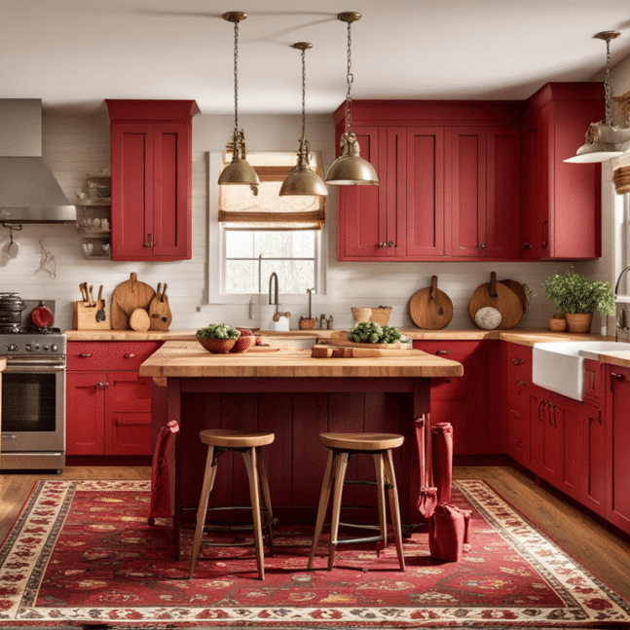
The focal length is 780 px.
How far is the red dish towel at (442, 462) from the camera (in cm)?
382.0
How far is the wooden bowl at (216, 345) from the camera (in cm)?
420.7
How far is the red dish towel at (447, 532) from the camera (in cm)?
369.9
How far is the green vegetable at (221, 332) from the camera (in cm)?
423.0
